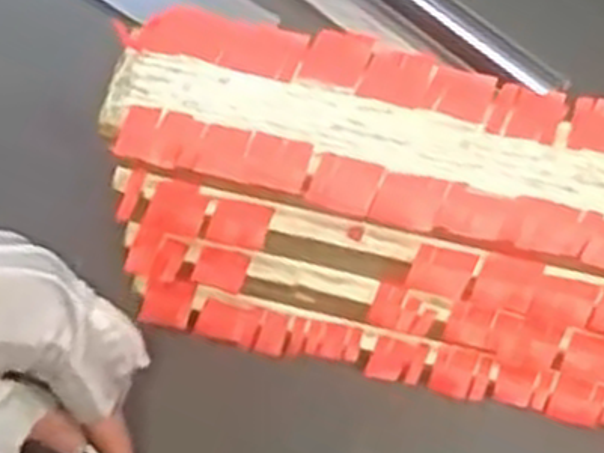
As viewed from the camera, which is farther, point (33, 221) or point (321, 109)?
point (33, 221)

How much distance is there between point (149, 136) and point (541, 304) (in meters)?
0.14

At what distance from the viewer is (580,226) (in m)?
0.35

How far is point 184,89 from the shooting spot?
366 mm

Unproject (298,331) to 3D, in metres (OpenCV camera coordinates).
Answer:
(-0.001, 0.042, 0.445)

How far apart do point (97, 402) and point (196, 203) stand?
0.09 m

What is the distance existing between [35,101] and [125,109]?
147mm

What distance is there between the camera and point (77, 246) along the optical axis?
460 mm

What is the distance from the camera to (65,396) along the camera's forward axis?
41.3 cm

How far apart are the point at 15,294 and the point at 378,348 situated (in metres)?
0.14

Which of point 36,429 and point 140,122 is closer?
point 140,122

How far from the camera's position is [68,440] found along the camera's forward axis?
436 millimetres

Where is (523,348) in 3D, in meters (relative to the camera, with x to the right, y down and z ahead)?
(0.081, 0.044, 0.407)

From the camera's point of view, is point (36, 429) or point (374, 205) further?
point (36, 429)

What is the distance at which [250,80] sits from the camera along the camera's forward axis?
366mm

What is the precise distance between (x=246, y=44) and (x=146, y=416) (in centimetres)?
16.0

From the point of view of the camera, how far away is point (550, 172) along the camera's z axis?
1.157 feet

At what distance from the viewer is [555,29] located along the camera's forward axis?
50.9 cm

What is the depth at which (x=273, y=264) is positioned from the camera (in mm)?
417

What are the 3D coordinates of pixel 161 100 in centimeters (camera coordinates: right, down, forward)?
(-4.6, -4.2, 36.5)

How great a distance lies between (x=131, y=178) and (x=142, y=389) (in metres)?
0.10
